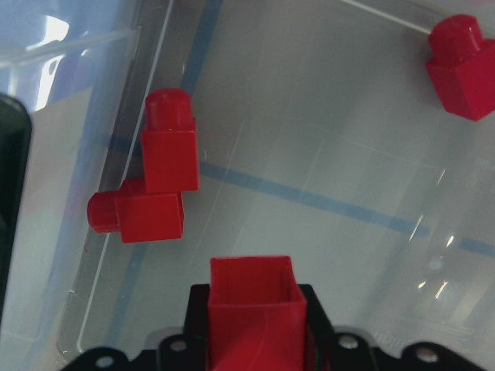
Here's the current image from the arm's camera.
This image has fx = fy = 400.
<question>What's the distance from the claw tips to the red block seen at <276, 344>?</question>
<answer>~3.1 cm</answer>
